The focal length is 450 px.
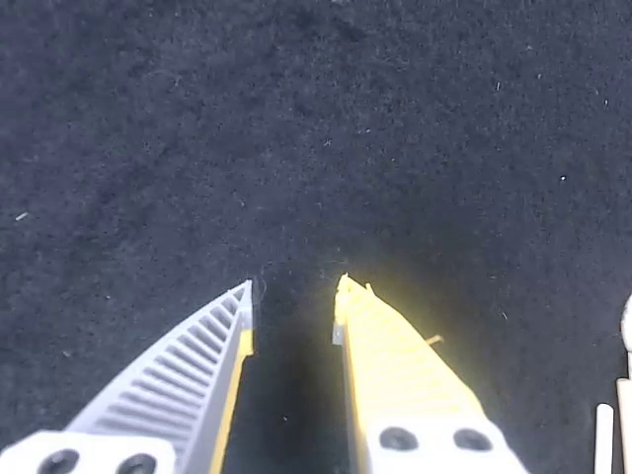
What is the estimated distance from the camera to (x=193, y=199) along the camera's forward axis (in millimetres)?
137

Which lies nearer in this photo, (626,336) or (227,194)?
(227,194)

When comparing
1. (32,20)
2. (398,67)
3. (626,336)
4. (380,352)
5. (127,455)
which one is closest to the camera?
(127,455)

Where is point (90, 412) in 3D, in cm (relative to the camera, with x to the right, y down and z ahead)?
(-4.0, 3.3, 8.3)

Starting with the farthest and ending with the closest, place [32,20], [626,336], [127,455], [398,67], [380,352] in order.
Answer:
[626,336] > [398,67] > [32,20] > [380,352] > [127,455]

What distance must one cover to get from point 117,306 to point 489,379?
0.133 m

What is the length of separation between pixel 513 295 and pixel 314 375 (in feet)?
0.272

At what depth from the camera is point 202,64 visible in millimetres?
138

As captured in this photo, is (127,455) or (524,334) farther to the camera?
(524,334)

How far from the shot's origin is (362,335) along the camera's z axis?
0.108 metres

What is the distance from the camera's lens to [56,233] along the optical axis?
126 mm

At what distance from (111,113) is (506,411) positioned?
0.563 ft

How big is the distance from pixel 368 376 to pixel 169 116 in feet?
0.308

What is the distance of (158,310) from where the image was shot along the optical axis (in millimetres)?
134

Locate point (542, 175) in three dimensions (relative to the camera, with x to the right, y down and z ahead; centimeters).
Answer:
(9.3, -2.2, 17.6)

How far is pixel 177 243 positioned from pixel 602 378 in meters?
0.178

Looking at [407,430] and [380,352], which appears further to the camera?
[380,352]

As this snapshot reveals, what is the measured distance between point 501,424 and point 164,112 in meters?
0.162

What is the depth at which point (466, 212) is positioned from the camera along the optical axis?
0.543ft

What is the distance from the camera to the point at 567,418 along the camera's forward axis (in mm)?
179

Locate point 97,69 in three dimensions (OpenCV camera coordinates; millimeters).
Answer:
(-59, -46, 129)

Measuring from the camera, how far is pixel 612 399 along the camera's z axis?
0.610 ft

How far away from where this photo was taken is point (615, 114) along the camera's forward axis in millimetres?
187
